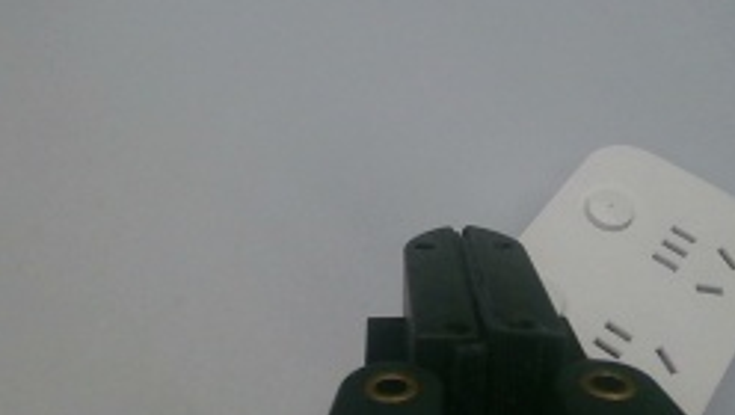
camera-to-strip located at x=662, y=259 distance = 19.0 cm
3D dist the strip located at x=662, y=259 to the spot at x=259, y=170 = 14.9 cm
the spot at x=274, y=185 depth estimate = 25.0 cm
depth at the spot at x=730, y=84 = 28.5 cm
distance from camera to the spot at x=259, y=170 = 25.5 cm
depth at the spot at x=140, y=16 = 31.3 cm
